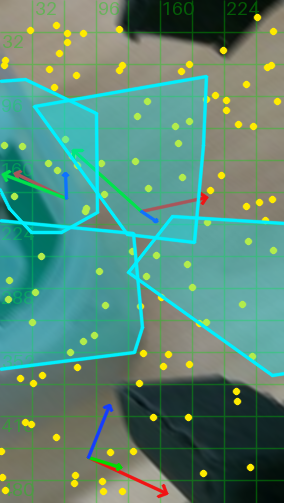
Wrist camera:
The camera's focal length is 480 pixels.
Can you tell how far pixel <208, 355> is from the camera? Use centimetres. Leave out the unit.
20.2
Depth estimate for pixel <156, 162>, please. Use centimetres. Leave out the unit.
24.9
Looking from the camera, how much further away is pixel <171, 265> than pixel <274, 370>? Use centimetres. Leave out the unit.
3.0
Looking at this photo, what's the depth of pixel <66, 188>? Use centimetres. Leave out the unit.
14.0
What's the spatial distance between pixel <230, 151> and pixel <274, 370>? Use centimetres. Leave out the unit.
10.9
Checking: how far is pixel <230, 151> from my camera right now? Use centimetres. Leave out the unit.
24.1
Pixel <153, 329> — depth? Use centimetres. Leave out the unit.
21.2
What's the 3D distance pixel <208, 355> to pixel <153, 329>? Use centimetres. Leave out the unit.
2.7
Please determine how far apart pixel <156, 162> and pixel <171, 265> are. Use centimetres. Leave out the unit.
5.9
